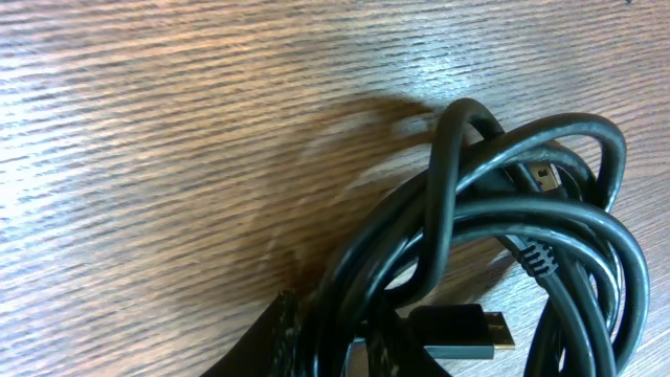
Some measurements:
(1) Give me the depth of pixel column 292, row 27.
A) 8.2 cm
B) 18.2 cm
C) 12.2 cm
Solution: A
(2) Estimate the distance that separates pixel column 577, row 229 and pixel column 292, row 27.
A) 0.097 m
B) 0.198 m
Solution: A
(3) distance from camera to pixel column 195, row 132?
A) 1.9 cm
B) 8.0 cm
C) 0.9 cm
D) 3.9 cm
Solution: B
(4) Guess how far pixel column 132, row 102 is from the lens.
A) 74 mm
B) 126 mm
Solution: A
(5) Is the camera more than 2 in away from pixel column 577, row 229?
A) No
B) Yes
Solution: B
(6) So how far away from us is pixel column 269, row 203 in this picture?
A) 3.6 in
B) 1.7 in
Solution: A
